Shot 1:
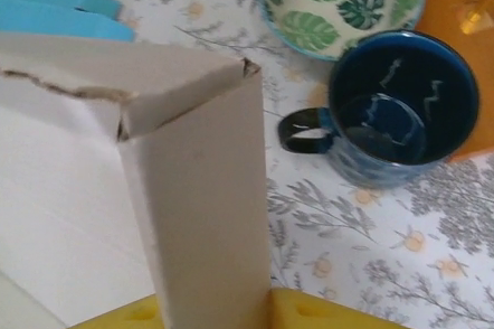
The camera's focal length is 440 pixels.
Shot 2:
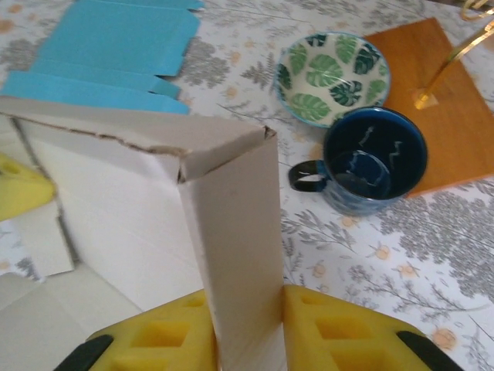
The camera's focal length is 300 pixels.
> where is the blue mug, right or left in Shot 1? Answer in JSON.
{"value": "right"}
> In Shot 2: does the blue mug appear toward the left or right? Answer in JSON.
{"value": "right"}
